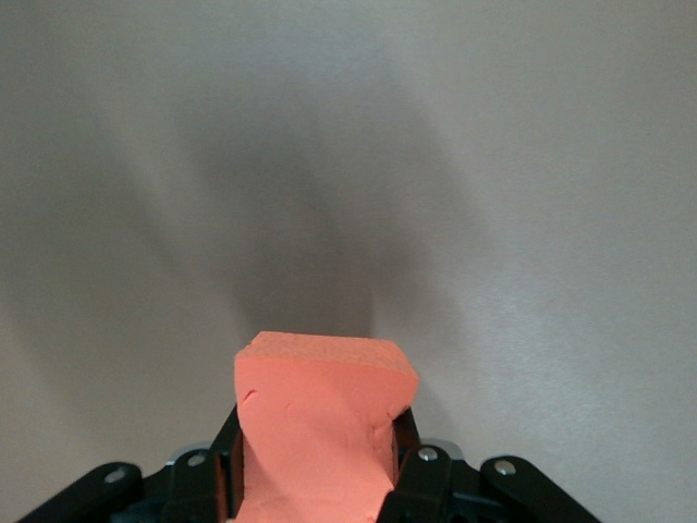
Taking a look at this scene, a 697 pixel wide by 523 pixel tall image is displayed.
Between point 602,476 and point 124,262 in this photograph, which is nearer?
point 602,476

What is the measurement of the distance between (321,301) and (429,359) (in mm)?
64

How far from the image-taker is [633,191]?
19.9 cm

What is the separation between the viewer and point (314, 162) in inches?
8.82

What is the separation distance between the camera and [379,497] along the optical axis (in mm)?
141

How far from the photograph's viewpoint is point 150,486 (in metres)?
0.109

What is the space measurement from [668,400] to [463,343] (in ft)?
0.328

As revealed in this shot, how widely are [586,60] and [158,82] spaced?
0.224 m

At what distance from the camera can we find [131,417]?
25.0 centimetres

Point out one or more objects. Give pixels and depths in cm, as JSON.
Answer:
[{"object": "orange block", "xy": [321, 426], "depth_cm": 13.5}]

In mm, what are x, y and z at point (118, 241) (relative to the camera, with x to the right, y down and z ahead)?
(-137, -13, 246)

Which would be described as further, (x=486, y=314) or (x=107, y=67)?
(x=107, y=67)

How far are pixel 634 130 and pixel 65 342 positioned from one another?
33.2 cm

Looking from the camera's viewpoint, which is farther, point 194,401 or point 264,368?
point 194,401

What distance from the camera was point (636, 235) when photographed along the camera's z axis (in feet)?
0.656

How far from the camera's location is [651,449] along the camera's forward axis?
0.204m

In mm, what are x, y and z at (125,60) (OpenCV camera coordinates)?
(-129, -116, 239)

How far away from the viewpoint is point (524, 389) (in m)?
0.213
